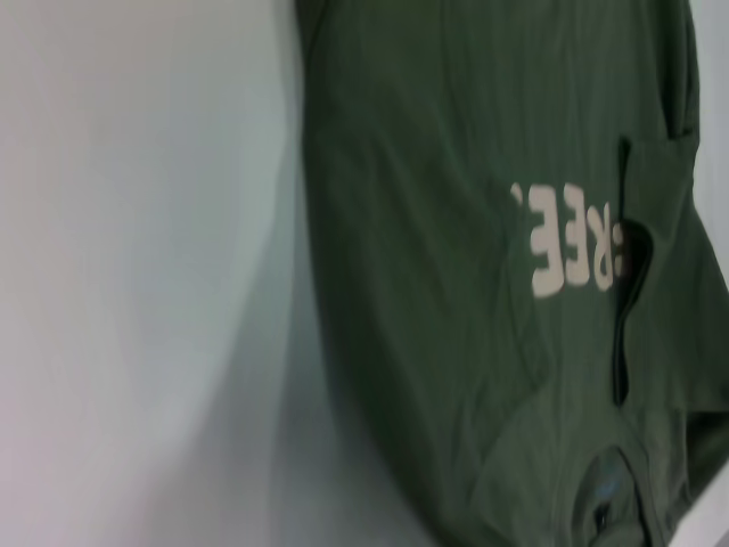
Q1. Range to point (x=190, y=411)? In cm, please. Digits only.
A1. 18

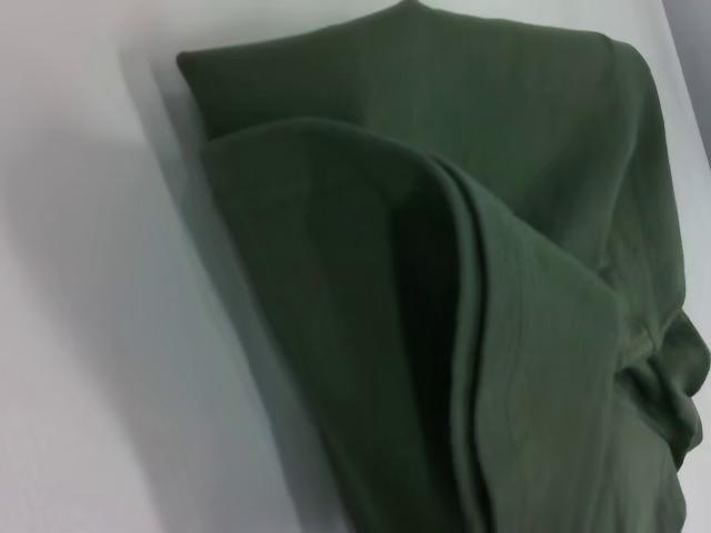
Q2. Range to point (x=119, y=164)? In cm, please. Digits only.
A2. 16

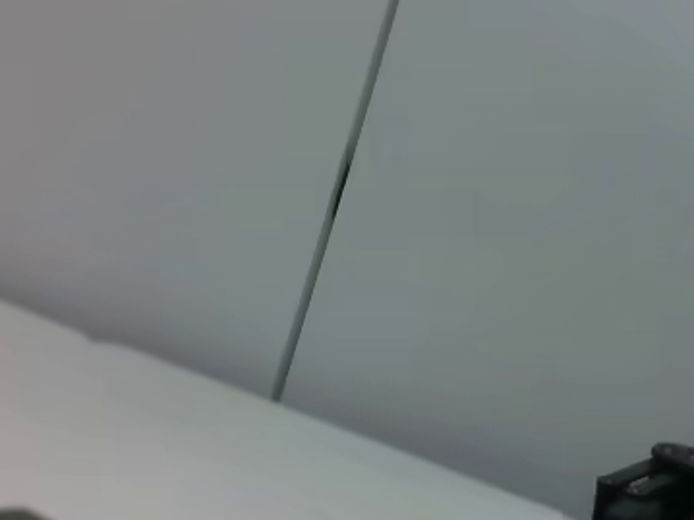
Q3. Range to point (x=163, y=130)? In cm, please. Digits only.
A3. 95

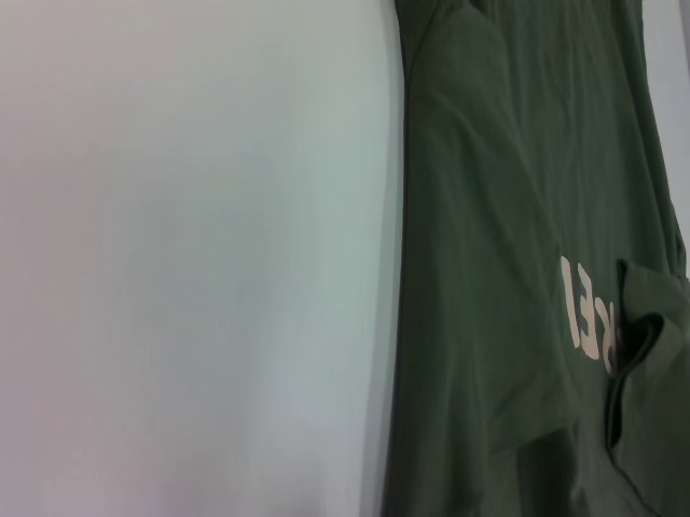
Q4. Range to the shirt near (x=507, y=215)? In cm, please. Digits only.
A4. 28

